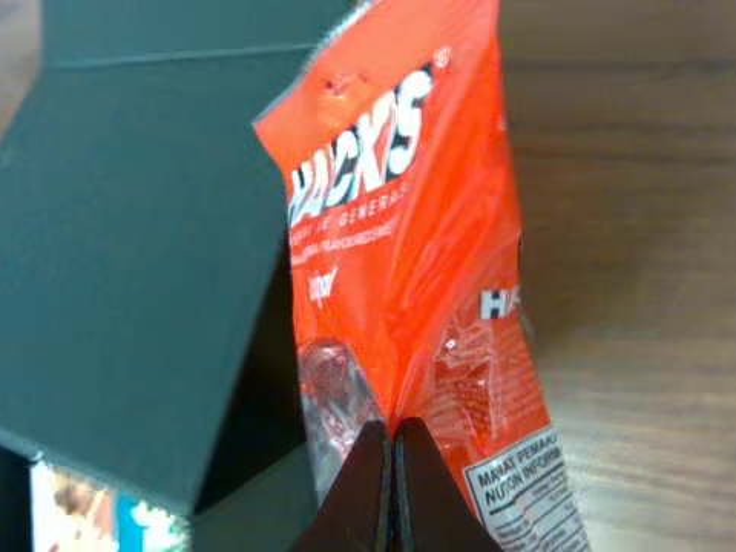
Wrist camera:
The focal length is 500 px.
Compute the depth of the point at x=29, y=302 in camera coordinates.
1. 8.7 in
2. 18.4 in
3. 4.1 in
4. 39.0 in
1
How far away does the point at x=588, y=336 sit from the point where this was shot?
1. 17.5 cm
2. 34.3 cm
1
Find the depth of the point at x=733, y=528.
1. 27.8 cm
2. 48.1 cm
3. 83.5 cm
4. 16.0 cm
4
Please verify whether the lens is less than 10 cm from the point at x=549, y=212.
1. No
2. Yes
1
